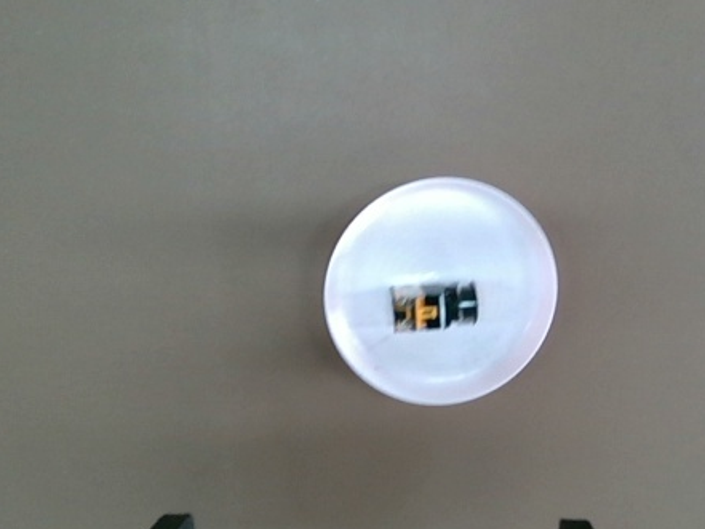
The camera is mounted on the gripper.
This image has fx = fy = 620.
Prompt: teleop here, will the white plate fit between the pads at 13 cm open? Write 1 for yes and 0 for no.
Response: 0

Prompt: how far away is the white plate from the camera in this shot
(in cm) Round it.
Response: About 49 cm

